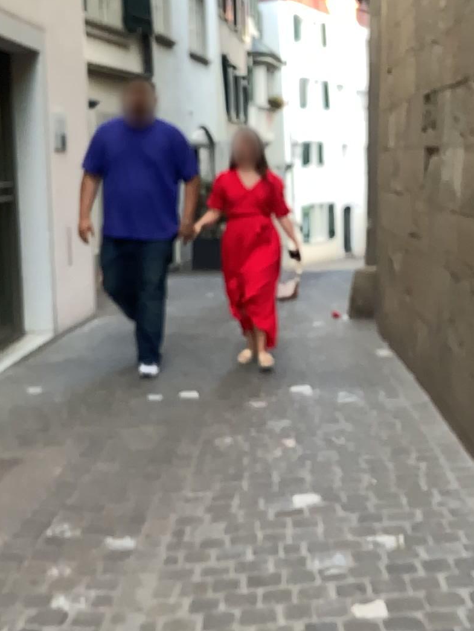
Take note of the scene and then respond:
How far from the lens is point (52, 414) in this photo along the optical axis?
4.99 m

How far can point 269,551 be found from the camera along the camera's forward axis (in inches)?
126

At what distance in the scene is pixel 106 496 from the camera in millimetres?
3799

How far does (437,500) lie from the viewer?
3548mm

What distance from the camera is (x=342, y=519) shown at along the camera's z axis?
11.2 feet

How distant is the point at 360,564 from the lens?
9.93ft

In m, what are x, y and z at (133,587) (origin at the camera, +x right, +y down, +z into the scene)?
(-0.30, 0.80, 2.99)

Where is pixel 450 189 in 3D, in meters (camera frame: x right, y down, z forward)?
(1.02, -0.60, 4.59)

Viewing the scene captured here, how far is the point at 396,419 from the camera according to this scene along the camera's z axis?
479 centimetres

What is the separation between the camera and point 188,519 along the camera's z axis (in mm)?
3522

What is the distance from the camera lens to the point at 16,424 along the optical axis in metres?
4.82

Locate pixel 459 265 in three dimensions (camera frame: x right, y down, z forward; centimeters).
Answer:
(100, -22, 435)
